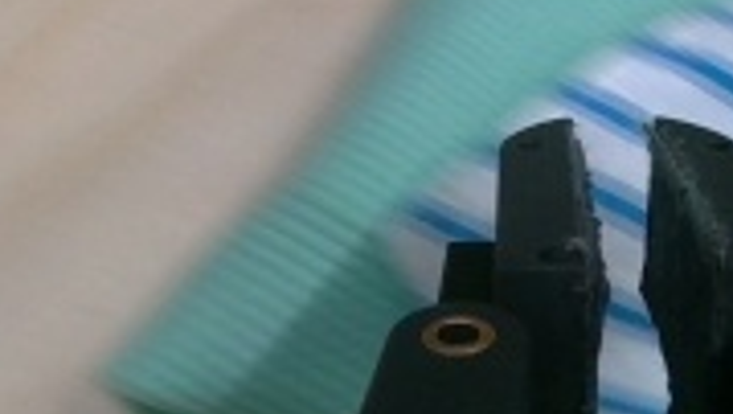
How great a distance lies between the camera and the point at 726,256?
6.8 cm

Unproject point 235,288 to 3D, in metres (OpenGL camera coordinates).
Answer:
(-0.021, -0.014, -0.161)

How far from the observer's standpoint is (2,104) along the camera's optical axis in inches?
7.20

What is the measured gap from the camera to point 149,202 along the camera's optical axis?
174mm

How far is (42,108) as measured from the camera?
0.18 metres

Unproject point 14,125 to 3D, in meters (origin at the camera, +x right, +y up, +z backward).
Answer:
(-0.065, 0.016, -0.181)

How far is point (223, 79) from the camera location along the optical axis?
0.18 m

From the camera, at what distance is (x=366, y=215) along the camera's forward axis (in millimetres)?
158

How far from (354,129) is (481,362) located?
105mm

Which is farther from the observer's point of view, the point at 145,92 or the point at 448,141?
the point at 145,92

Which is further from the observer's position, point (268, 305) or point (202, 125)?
point (202, 125)

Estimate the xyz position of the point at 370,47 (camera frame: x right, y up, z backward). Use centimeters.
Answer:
(0.1, 3.3, -18.6)

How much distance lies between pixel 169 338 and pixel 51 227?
0.03m

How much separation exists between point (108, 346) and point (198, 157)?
0.04 metres

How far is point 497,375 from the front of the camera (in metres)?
0.06

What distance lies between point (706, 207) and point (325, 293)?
3.35 inches

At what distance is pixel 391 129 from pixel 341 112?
0.02 metres

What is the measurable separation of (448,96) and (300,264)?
41 mm

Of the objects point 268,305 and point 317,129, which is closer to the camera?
point 268,305

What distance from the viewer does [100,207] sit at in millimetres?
174

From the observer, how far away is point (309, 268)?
154mm
